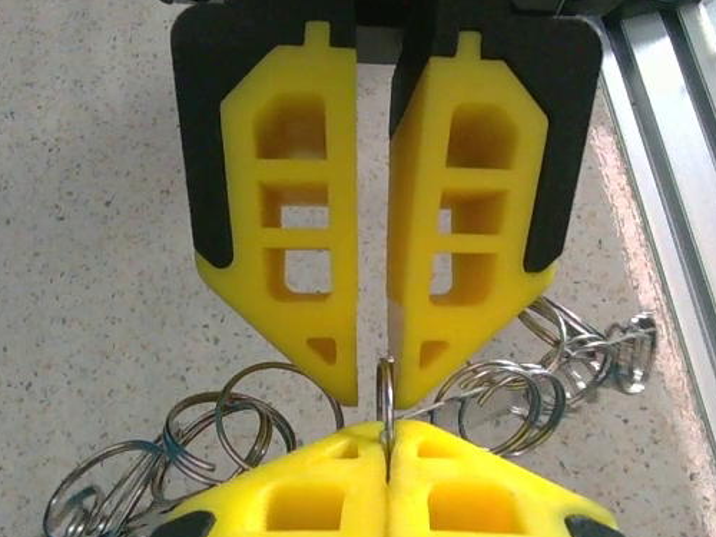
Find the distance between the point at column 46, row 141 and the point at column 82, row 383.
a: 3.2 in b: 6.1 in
b
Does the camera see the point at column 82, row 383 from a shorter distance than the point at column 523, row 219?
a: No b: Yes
a
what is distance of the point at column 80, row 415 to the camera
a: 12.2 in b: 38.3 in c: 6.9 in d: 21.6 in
a
